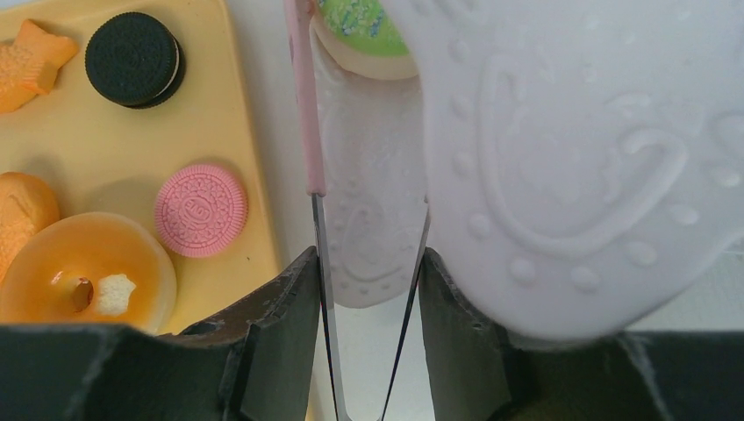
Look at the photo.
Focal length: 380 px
Would the gripper, opening to 70 millimetres, be too small for the black round near (132, 52)? Write 1 for yes and 0 for no. Answer: 0
Compared to the black round near (132, 52), is the pink round near (200, 203) down or up on screen? Answer: Down.
which way does the yellow tray near (104, 149) move in the image to get to the black round near (132, 52), up or down? Answer: Up.
